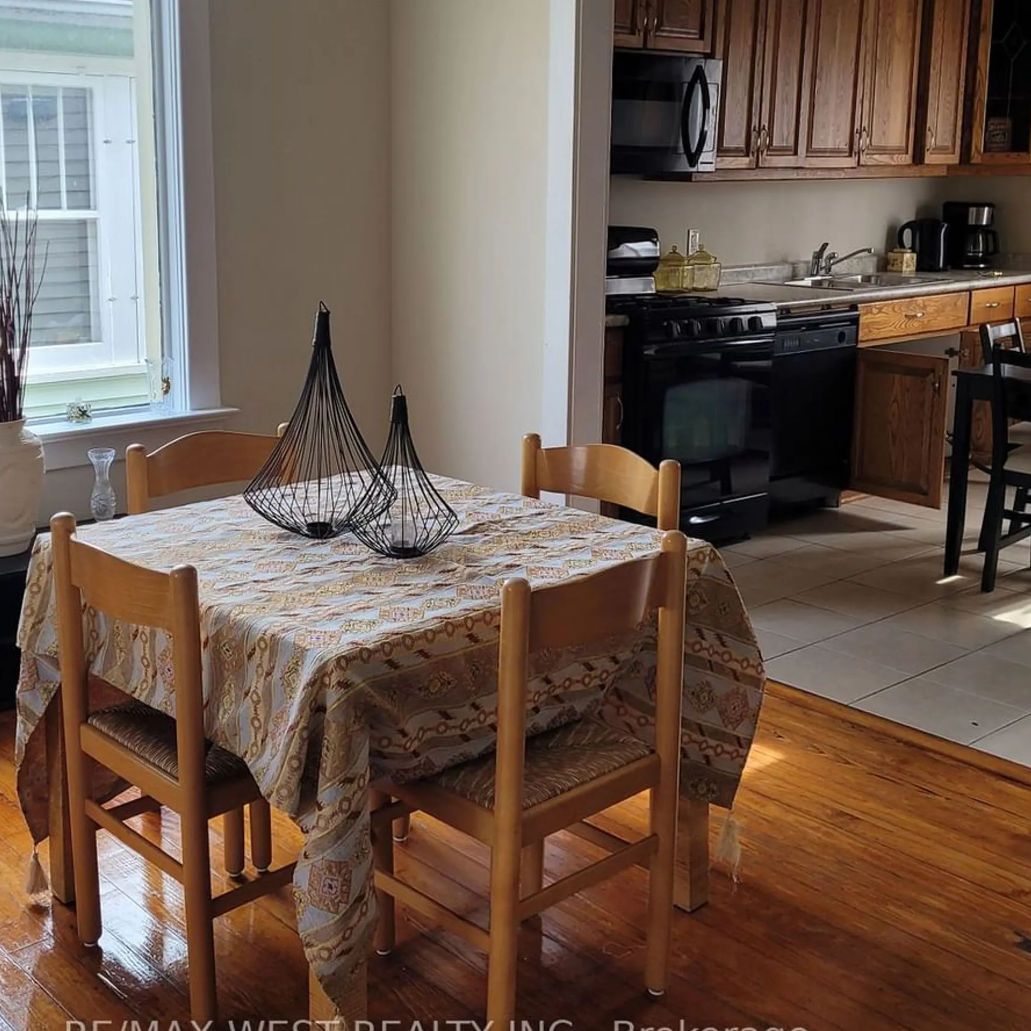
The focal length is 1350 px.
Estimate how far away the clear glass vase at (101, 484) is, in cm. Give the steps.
Edge pixels: (101, 447), (103, 521)
Actual size: about 19.7 cm
Size in pixels = sqrt((103 - 101)^2 + (521 - 447)^2) = 74 px
Depth = focal length * actual size / size in pixels = 1350 * 19.7 / 74 = 359.4 cm
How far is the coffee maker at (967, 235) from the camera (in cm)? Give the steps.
Edge pixels: (970, 201), (970, 269)
Actual size: about 33.8 cm
Size in pixels = 269 - 201 = 68 px
Depth = focal length * actual size / size in pixels = 1350 * 33.8 / 68 = 671.0 cm
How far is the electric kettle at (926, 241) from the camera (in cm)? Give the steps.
Edge pixels: (923, 217), (923, 271)
Actual size: about 26.8 cm
Size in pixels = 271 - 217 = 54 px
Depth = focal length * actual size / size in pixels = 1350 * 26.8 / 54 = 670.0 cm
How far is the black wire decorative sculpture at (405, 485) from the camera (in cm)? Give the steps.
Edge pixels: (395, 388), (456, 528)
Actual size: about 27.7 cm
Size in pixels = sqrt((456 - 395)^2 + (528 - 388)^2) = 153 px
Depth = focal length * actual size / size in pixels = 1350 * 27.7 / 153 = 244.4 cm
